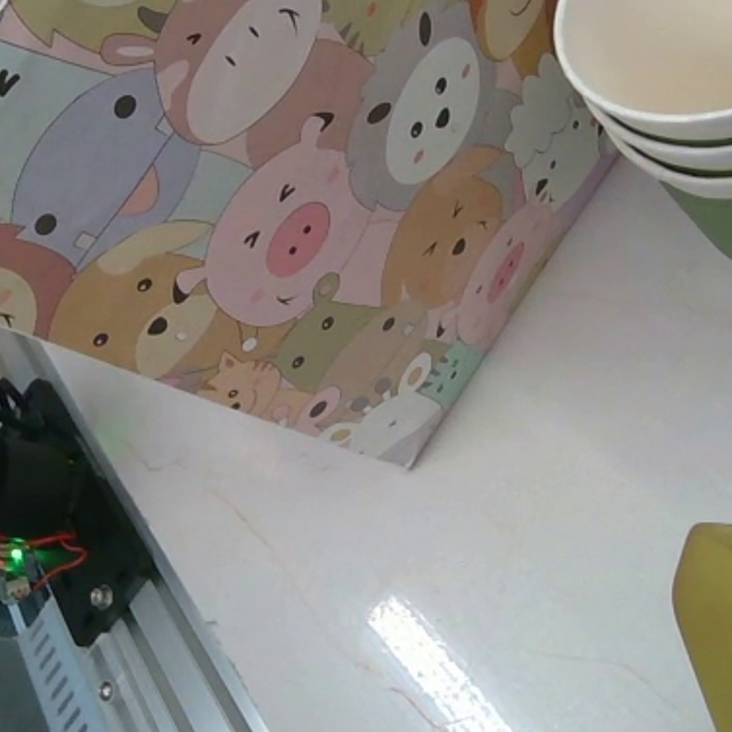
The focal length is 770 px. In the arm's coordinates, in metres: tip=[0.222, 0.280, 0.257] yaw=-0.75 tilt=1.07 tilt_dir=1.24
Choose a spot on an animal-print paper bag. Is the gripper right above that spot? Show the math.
Animal-print paper bag: at (294, 154)
Going straight down, the gripper lands at: (709, 636)
Gap right in the image ≈ -0.053 m
Gap up in the image ≈ 0.126 m
Image right, in the arm's axes = (cos(yaw), sin(yaw)) = (cos(-0.75), sin(-0.75)) = (0.732, -0.682)
Image up, in the arm's axes = (-sin(yaw), cos(yaw)) = (0.682, 0.732)
Move = gap right × image right + gap up × image up = -0.053 × (0.732, -0.682) + 0.126 × (0.682, 0.732) = (0.047, 0.128) m
Goal = tip + move = (0.222, 0.280) + (0.047, 0.128) = (0.269, 0.408) m
Distance to move = √(0.047² + 0.128²) = 0.136 m
Lined up (within 0.02 m)? 0.136 ≥ 0.02, so no
